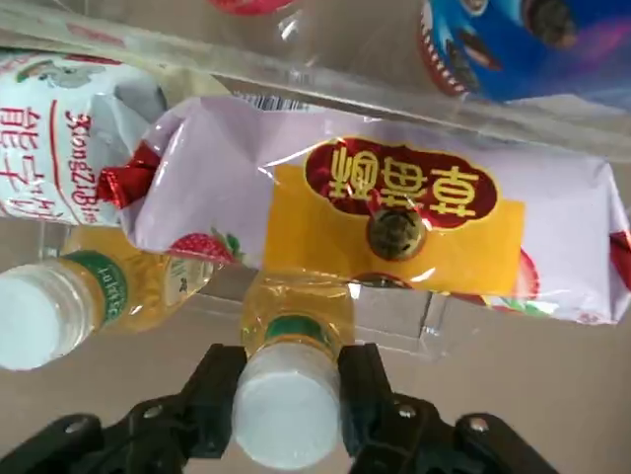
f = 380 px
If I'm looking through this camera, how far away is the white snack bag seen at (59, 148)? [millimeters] The white snack bag seen at (59, 148) sits about 124 millimeters away.
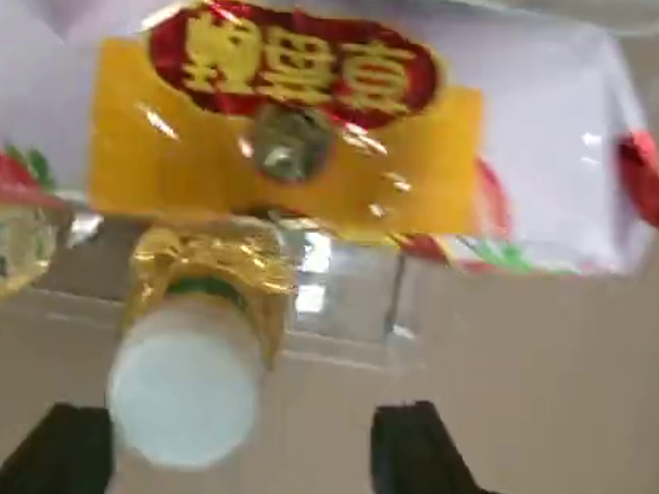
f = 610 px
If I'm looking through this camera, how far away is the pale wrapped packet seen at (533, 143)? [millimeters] The pale wrapped packet seen at (533, 143) sits about 133 millimeters away.
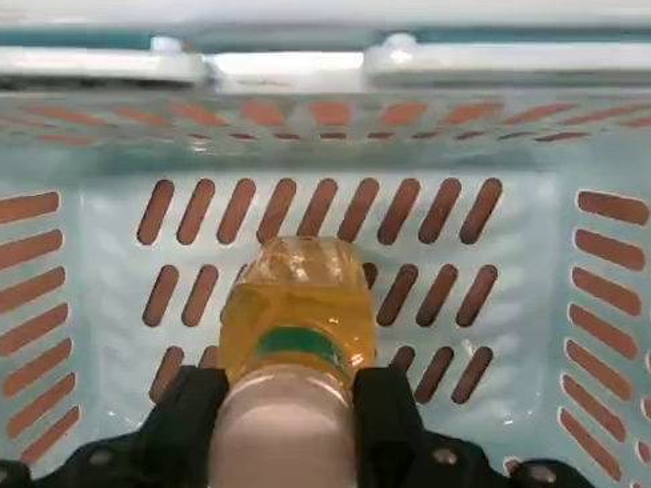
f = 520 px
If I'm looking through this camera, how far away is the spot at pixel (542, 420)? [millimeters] The spot at pixel (542, 420) sits about 292 millimeters away.
